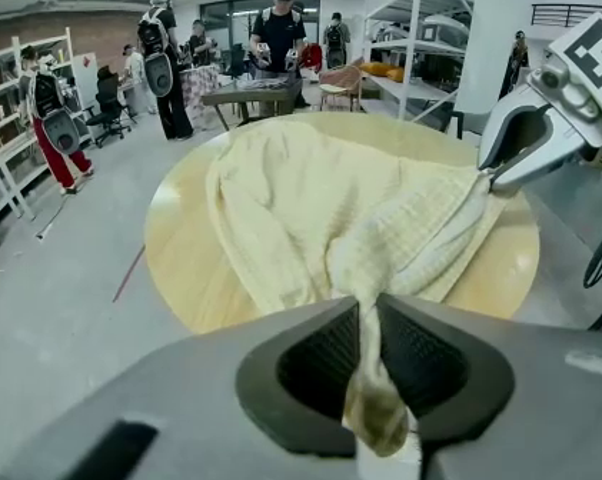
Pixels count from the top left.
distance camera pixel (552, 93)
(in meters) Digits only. 0.080
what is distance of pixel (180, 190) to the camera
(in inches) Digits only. 11.9
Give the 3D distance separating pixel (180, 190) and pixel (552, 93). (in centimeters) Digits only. 46.4
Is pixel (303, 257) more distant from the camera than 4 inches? Yes
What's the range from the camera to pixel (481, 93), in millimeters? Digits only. 948
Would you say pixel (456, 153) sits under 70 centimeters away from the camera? Yes
